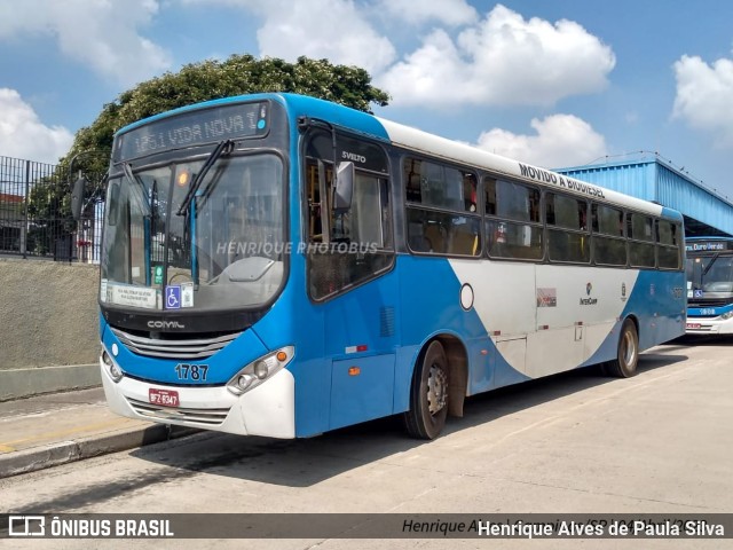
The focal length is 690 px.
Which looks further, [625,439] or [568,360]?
[568,360]

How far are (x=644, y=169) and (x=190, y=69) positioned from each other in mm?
18919

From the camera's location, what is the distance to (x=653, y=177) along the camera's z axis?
90.9ft

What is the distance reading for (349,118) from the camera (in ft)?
21.5

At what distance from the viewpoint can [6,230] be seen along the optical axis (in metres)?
9.63

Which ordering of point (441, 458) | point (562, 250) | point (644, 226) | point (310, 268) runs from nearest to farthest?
point (310, 268) < point (441, 458) < point (562, 250) < point (644, 226)

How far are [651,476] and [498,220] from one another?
12.1 feet

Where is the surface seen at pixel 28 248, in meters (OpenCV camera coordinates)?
(-4.83, -0.38, 9.83)

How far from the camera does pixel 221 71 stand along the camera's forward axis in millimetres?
17875

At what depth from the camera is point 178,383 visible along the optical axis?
231 inches

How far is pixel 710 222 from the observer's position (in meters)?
35.9

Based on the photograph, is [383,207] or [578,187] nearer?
[383,207]

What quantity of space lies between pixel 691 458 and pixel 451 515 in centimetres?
306

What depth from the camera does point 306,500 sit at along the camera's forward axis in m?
5.57

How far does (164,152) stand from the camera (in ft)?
20.9

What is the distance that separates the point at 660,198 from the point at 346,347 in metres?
25.6

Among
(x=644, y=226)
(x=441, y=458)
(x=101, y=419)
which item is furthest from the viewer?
(x=644, y=226)

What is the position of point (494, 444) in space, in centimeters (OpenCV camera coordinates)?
(139, 184, 748)

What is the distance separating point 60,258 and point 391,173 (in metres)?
5.86

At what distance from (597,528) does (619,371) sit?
27.1 feet

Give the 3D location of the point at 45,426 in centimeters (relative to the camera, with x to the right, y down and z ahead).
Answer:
(-362, 171, 776)

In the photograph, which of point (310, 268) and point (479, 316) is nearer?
point (310, 268)

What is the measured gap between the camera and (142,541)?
4727 millimetres
